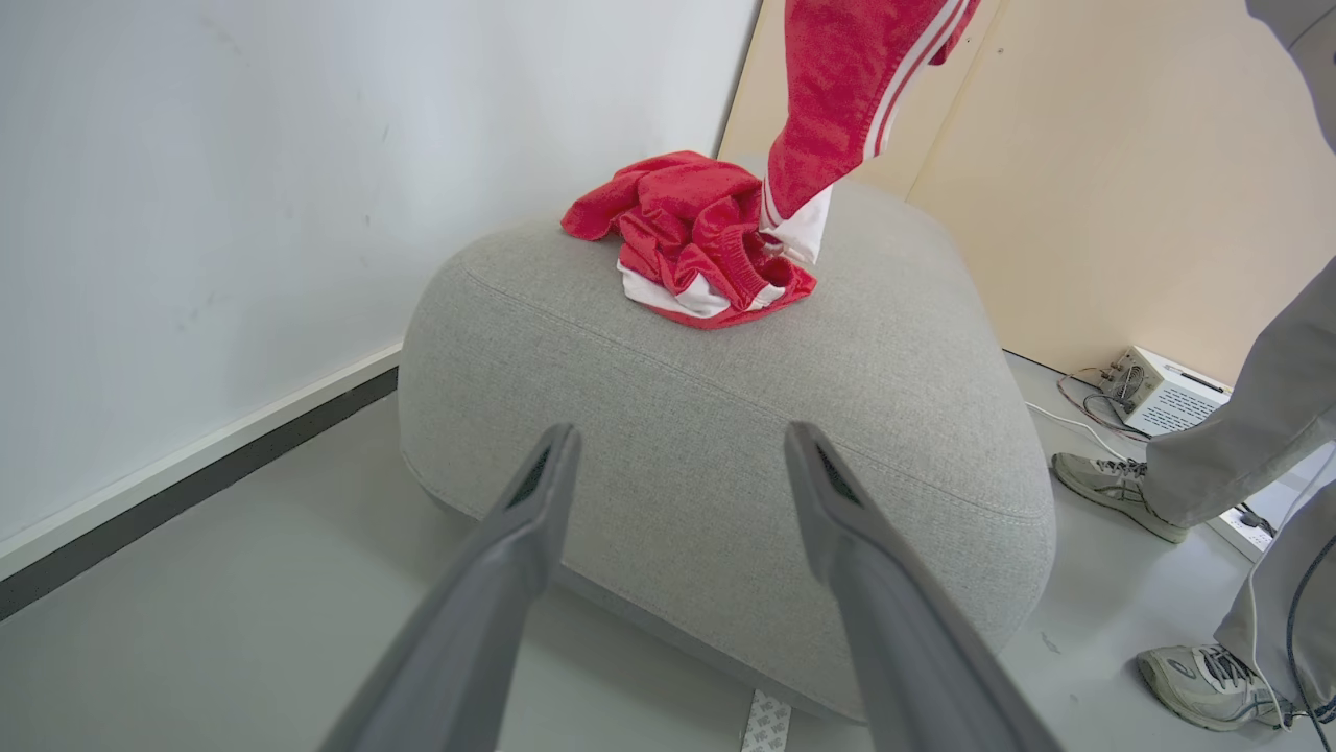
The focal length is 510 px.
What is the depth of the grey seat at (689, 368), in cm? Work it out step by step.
Real span ≈ 51.7 cm
Edge pixels: (469, 246), (1049, 568)
Apparent span = sqrt((1049 - 469)^2 + (568 - 246)^2) = 663 px
Depth = focal length * real span / apparent span = 510 * 51.7 / 663 = 39.8 cm
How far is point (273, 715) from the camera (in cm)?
40.2
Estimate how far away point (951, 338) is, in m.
0.469
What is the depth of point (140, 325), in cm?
41.3
